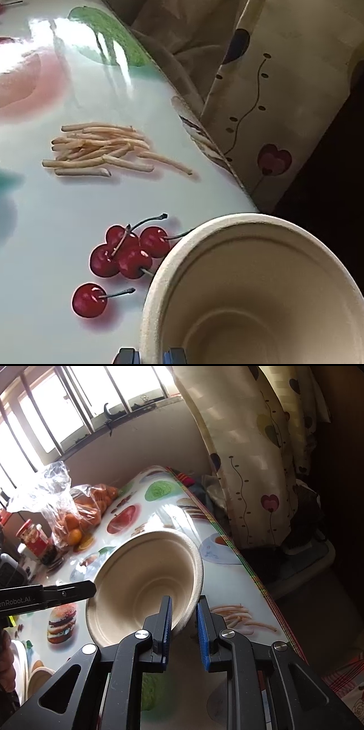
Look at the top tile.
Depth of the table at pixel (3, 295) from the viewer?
about 16 cm
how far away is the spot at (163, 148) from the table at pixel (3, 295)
about 14 cm
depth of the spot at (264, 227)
about 17 cm
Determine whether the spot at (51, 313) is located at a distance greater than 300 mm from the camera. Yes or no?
no
